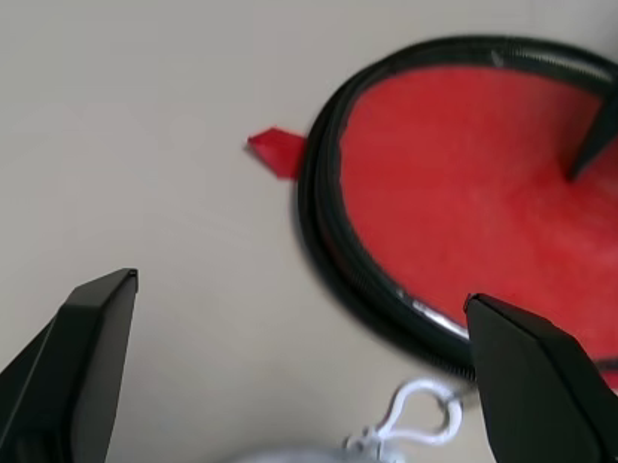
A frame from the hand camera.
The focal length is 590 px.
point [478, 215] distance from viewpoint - 285 millimeters.
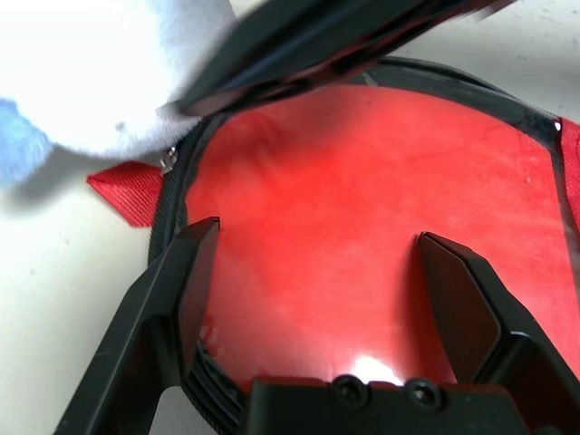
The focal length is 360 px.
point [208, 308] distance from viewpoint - 130 millimeters.
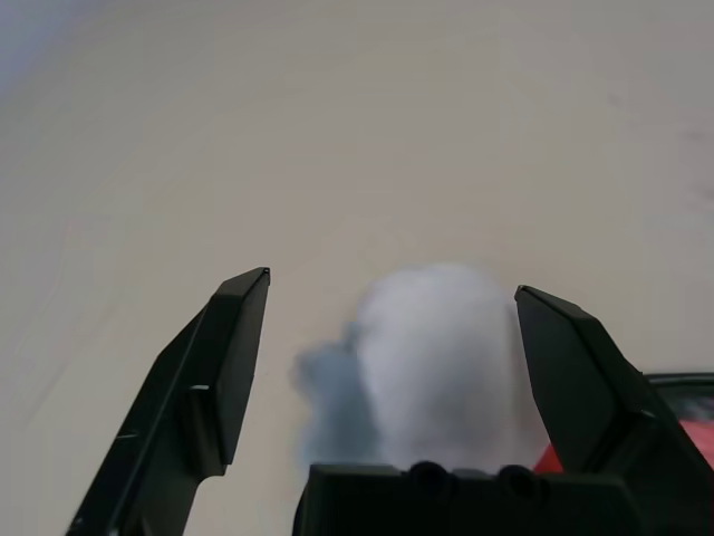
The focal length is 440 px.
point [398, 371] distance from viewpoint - 219 millimeters.
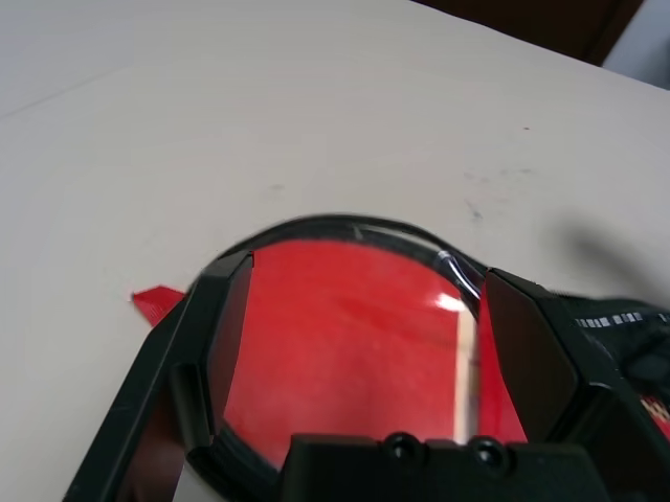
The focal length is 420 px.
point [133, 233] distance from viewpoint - 257 millimeters.
